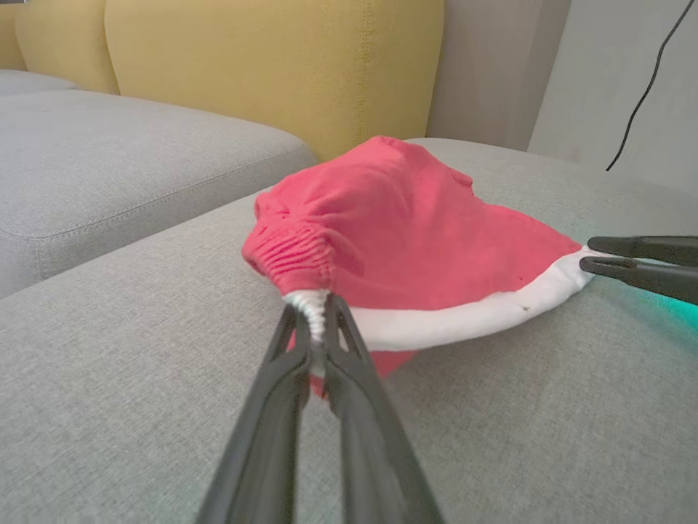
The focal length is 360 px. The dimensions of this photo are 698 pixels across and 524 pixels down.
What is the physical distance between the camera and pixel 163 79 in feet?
3.446

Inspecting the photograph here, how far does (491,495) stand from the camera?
14.1 centimetres

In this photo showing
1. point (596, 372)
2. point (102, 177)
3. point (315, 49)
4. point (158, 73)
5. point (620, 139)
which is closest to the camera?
point (596, 372)

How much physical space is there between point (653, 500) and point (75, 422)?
25.4 centimetres

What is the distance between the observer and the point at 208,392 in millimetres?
163

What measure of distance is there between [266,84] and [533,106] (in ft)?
2.204

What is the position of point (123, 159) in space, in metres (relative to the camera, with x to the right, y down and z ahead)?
(-0.341, -0.156, 0.509)

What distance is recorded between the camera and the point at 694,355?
0.741 ft

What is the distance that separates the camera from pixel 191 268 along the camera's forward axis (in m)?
0.254

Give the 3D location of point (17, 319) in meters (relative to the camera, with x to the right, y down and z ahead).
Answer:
(-0.216, 0.037, 0.205)

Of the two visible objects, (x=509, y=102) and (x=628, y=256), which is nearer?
(x=628, y=256)

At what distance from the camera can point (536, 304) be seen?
0.229 meters

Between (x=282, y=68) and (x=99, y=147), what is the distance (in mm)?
404

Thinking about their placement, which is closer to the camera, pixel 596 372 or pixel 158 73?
pixel 596 372

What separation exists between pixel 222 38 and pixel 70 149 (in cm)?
48.5

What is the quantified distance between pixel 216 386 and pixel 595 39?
44.99 inches

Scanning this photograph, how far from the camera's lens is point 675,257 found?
0.244 m

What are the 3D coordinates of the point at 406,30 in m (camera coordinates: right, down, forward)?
(0.109, -0.440, 0.699)

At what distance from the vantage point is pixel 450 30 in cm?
83.5

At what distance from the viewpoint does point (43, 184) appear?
0.439 meters

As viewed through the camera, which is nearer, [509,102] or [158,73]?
[509,102]

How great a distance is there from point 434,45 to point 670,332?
2.484 feet

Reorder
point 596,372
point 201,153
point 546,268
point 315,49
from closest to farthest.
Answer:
point 596,372, point 546,268, point 201,153, point 315,49
